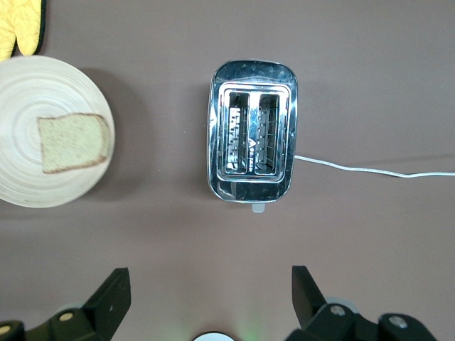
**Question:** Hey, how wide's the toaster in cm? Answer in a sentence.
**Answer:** The toaster is roughly 15.2 centimeters across.

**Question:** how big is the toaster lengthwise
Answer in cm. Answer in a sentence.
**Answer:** The estimate for the length of the toaster is 24.6 centimeters.

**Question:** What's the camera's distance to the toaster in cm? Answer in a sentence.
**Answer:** The camera sees the toaster at a depth of 47.8 centimeters.

